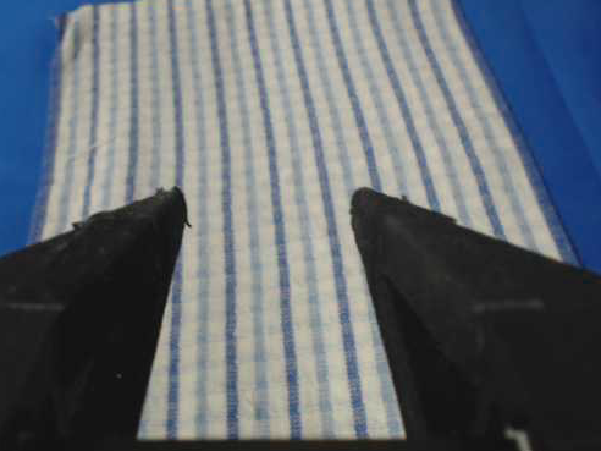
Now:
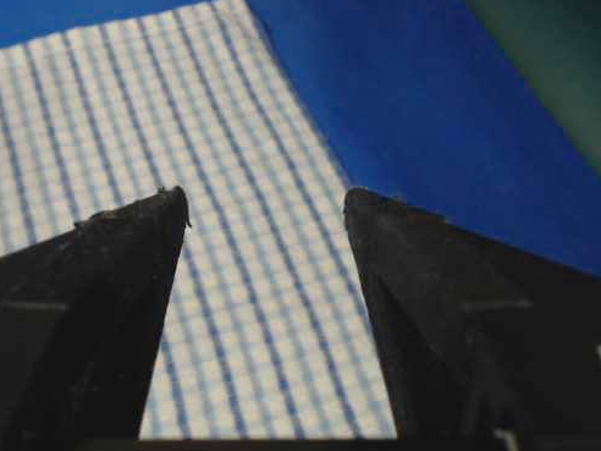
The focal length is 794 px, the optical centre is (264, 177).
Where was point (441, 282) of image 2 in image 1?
on the gripper
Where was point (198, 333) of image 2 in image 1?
hidden
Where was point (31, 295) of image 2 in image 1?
on the gripper
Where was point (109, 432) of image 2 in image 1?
on the gripper
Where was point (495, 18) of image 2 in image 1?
out of view
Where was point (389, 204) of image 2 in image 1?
on the gripper
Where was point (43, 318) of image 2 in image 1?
on the gripper
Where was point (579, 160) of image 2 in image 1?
out of view
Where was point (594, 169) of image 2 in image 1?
out of view
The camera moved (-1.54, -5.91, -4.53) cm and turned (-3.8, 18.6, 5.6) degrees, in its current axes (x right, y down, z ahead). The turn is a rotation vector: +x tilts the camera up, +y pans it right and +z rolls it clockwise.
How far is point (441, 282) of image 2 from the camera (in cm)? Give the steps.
Match in image 1: it moves with the camera, so can't triangulate
Depth ≈ 9.7 cm
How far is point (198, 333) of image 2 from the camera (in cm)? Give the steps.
Match in image 1: hidden, so can't triangulate
Depth ≈ 43.0 cm
